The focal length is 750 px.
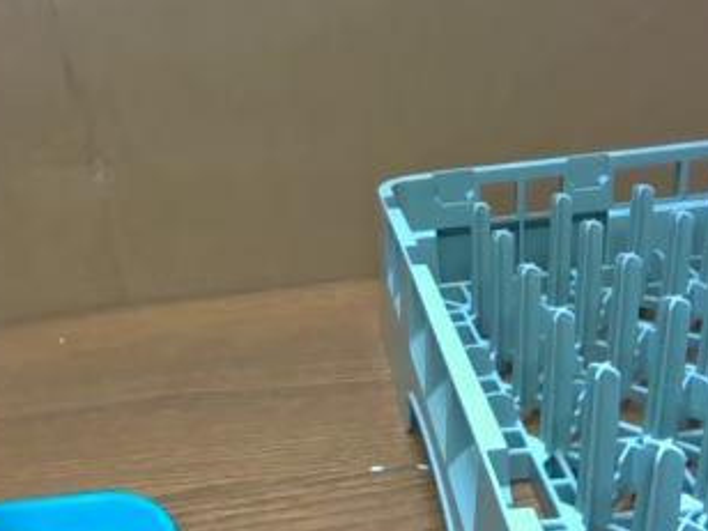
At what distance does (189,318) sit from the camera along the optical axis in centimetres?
59.7

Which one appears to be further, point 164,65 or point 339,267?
point 339,267

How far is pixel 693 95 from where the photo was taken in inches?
23.75

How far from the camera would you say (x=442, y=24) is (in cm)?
56.3

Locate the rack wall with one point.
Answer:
(486, 412)

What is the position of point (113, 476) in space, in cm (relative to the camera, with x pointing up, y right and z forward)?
(-12.1, -13.7, 40.8)

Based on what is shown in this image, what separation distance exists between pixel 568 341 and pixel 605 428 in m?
0.044

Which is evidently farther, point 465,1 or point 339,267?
point 339,267

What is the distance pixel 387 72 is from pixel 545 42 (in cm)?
11.9

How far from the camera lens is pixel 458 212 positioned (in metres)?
0.501

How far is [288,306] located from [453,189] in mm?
175

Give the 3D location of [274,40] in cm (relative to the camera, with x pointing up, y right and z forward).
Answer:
(16.4, -5.9, 55.4)

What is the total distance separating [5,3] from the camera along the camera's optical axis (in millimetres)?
524

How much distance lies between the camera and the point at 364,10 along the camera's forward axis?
0.553 meters

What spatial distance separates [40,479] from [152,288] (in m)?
0.230

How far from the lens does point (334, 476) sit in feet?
1.298

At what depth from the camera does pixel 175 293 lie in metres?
0.620
